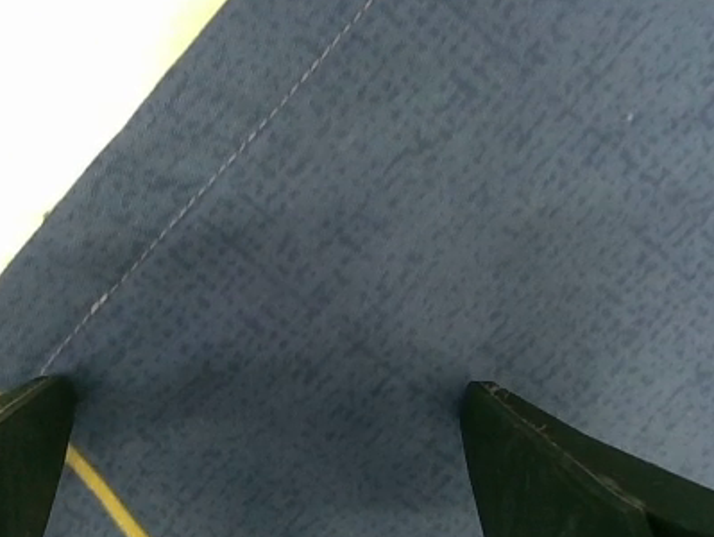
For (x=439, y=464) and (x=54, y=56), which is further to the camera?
(x=439, y=464)

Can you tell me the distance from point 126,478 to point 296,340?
0.156 feet

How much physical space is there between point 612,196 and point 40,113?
0.11m

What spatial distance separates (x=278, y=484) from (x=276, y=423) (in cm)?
1.4

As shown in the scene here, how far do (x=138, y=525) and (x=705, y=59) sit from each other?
0.490 feet

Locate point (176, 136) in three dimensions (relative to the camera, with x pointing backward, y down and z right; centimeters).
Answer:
(-13.3, -2.5, -3.5)

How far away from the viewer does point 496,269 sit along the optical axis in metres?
0.15

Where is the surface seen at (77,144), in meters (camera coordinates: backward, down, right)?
(-0.132, -0.024, -0.054)

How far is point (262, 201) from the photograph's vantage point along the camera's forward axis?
137 mm

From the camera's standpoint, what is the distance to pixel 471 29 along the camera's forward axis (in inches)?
5.39

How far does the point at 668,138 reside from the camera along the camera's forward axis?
0.478 ft

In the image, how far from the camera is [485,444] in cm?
13.5

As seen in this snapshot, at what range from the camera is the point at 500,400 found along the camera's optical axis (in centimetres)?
13.1

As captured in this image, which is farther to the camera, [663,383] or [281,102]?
[663,383]

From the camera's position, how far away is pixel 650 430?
156 mm

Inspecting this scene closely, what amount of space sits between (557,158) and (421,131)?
0.03 meters

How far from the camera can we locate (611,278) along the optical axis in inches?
5.89

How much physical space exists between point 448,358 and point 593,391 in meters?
0.03

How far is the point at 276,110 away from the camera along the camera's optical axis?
135mm

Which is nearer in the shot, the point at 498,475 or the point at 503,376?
the point at 498,475

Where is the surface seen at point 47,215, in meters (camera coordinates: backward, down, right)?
(-0.133, -0.010, -0.061)
